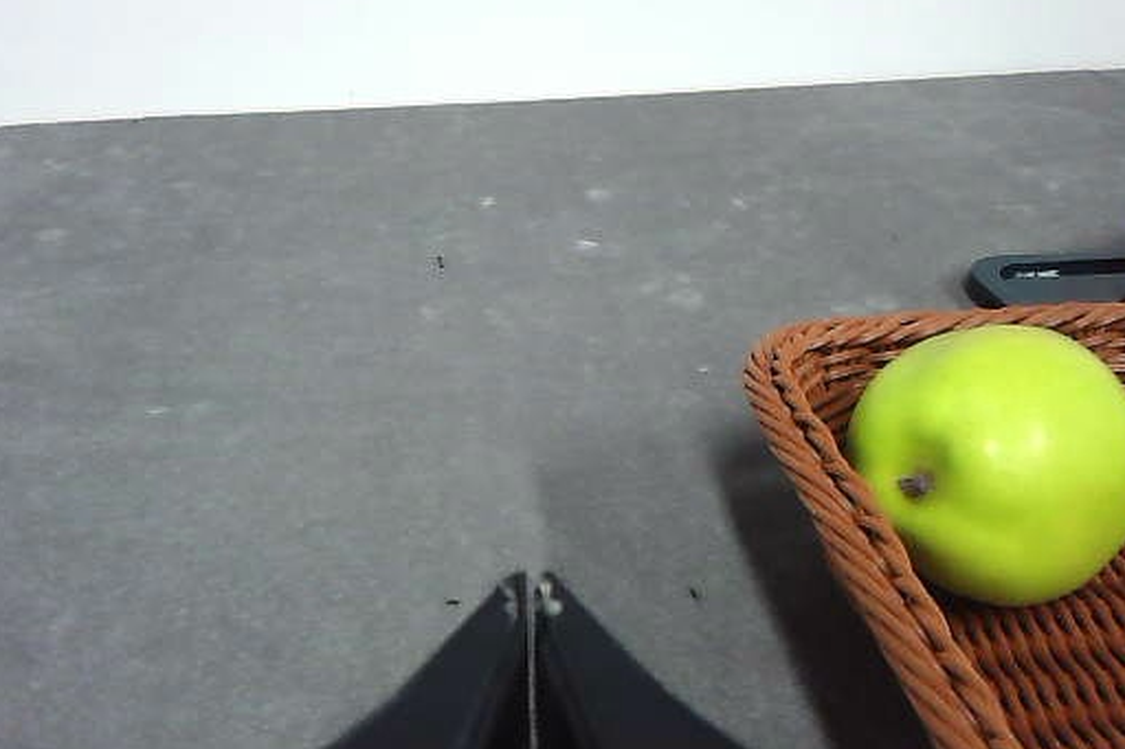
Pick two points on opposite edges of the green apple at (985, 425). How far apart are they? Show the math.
True span ≈ 7.1 cm
Edges: (925, 341), (1092, 575)
Apparent span = √((1092 − 925)² + (575 − 341)²) = 287 px
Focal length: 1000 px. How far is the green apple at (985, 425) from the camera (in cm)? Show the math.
Depth = focal length × true span ÷ apparent span = 1000 × 7.1 ÷ 287 = 24.7 cm
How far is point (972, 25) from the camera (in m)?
0.758
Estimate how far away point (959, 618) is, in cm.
27.3
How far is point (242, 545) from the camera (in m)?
0.327
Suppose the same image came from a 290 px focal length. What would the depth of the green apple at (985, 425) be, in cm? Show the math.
Depth = focal length × true span ÷ apparent span = 290 × 7.1 ÷ 287 = 7.2 cm
